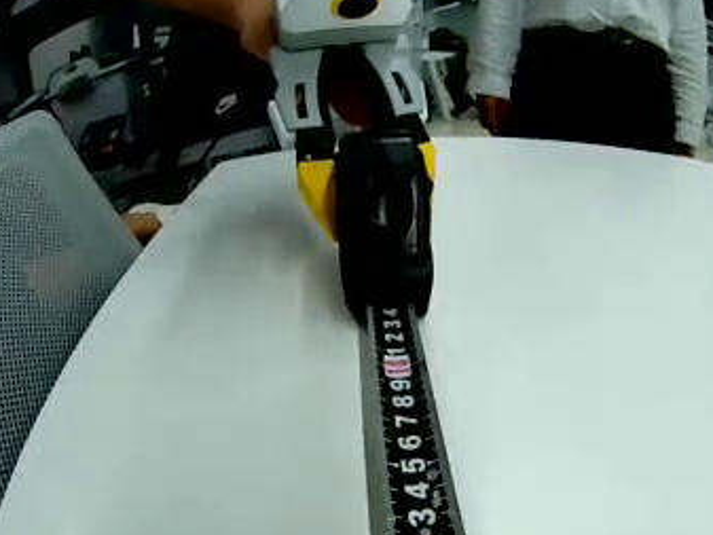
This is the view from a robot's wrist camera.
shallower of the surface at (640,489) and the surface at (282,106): The surface at (640,489).
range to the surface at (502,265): 28.8 centimeters.
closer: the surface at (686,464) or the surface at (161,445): The surface at (686,464).
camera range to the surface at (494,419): 17.4 centimeters.
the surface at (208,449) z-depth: 17.7 centimeters.
